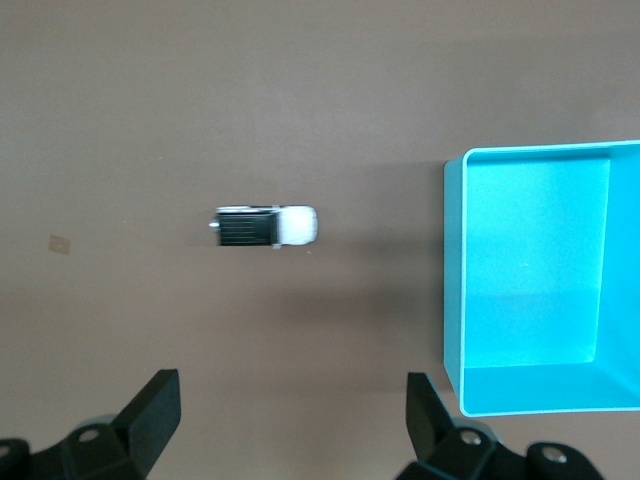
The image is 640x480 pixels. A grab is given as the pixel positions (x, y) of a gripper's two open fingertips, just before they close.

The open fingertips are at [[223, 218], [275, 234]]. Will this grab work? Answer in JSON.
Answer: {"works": false, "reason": "finger_hits_object"}

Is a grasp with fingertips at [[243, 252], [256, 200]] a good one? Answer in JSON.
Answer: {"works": true}

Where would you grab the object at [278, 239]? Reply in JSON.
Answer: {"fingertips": [[265, 199], [267, 251]]}

